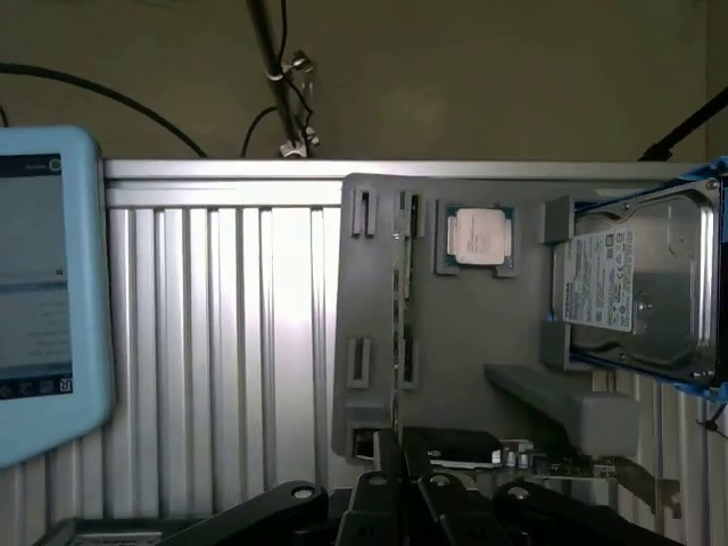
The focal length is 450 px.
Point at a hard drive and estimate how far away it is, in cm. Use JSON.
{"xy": [638, 270], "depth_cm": 25.4}
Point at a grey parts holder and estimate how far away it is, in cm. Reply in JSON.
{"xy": [433, 323], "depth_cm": 34.8}
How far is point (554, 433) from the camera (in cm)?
35.4
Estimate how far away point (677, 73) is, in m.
1.275
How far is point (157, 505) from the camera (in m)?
0.334
